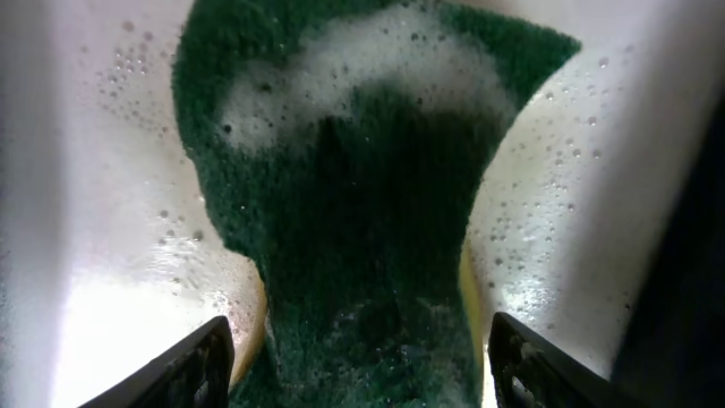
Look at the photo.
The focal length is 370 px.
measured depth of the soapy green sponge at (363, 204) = 8.7 cm
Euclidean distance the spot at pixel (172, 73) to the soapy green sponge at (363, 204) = 6.0 cm
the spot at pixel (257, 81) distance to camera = 8.4 cm
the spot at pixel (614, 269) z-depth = 9.5 cm
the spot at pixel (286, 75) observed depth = 8.3 cm
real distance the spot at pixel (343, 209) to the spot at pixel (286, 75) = 3.3 cm
